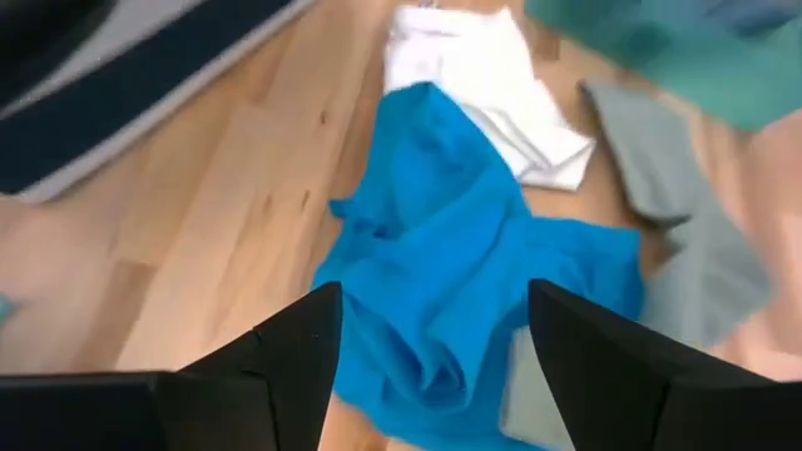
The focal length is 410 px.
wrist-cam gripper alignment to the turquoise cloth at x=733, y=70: right: 0.247 metres / up: 0.065 metres
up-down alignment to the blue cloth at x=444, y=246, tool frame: down: 0.035 metres
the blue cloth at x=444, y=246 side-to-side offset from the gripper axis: right: 0.013 metres
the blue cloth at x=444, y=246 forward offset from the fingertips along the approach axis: 0.124 metres
